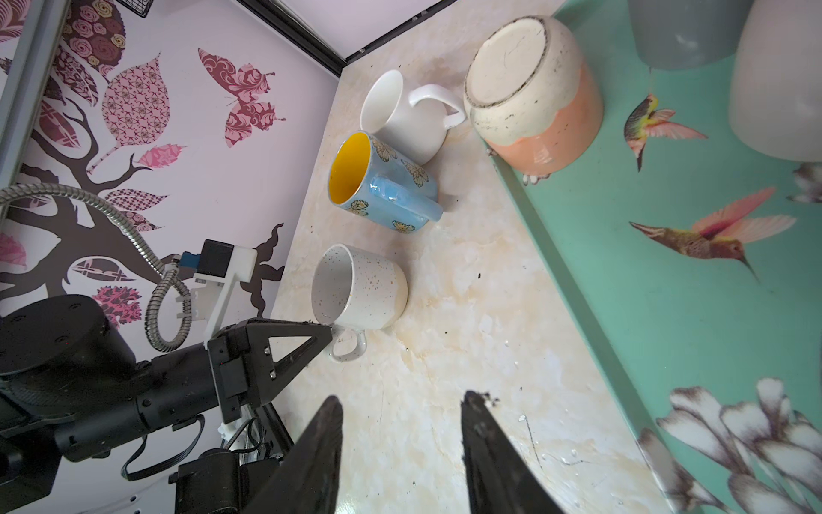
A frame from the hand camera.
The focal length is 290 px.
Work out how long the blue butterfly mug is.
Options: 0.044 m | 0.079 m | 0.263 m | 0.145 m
0.145 m
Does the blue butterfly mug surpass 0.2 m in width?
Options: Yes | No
No
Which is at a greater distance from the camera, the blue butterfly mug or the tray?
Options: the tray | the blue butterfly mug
the blue butterfly mug
